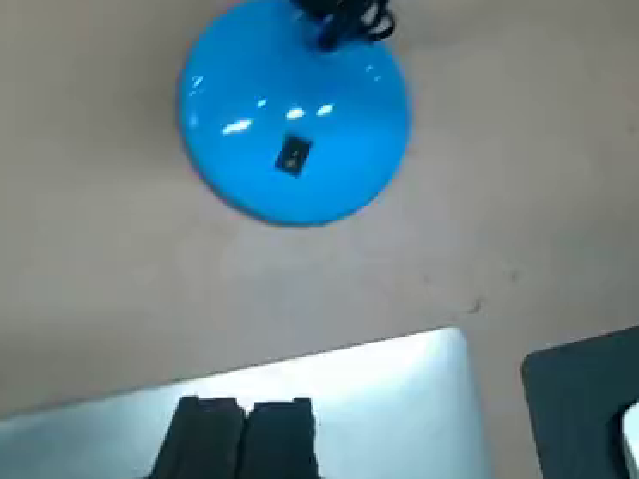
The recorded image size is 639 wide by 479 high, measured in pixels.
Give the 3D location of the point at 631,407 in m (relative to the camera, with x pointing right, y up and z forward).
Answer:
(0.197, -0.106, 0.430)

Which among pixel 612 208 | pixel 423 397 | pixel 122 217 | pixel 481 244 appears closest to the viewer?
pixel 122 217

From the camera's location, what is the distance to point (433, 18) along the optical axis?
0.430m

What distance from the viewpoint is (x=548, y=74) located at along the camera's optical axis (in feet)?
1.479

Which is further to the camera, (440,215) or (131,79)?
(440,215)

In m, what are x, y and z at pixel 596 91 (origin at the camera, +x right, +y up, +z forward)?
(0.189, 0.101, 0.460)

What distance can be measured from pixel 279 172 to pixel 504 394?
195 millimetres

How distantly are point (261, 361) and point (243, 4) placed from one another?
20.6cm

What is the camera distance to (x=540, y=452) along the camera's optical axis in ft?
1.377

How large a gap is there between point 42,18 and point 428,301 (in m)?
0.277

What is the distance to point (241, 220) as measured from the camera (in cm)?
37.9

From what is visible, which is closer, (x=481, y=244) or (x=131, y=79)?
(x=131, y=79)

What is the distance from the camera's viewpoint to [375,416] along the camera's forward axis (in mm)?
385

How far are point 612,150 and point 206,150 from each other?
0.277 metres

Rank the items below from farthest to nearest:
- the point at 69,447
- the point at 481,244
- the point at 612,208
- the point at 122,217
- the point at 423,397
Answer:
the point at 612,208 > the point at 481,244 > the point at 423,397 > the point at 122,217 > the point at 69,447

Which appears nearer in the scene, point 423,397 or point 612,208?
point 423,397

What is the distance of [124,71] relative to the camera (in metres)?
0.368

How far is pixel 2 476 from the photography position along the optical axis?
1.061ft

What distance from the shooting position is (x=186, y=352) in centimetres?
36.3

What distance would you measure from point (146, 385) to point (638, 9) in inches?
16.54

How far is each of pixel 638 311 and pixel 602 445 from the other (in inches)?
3.60

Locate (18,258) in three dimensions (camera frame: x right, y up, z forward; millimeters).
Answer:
(-159, -10, 342)

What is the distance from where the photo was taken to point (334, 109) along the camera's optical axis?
39.7cm
